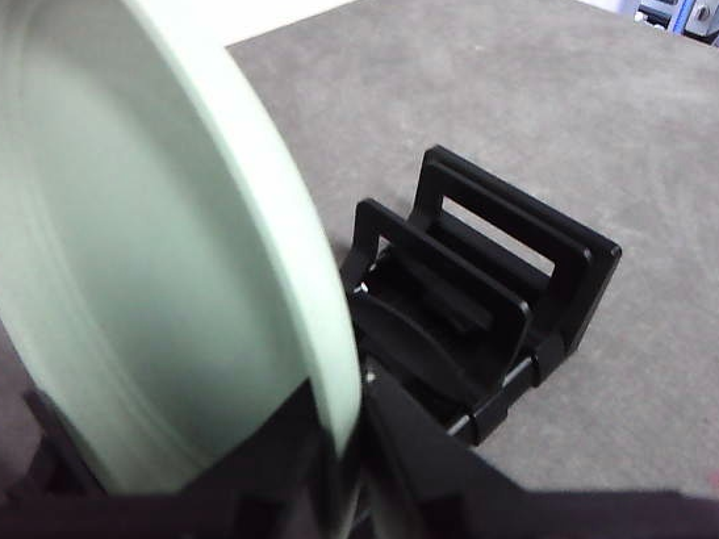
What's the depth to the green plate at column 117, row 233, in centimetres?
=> 17.2 cm
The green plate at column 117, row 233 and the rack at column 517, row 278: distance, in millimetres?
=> 215 mm
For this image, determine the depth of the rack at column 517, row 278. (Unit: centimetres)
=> 32.0 cm
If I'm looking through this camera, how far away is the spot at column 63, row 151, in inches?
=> 6.7 in
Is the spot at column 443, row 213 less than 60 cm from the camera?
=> yes
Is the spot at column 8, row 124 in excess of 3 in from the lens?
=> yes
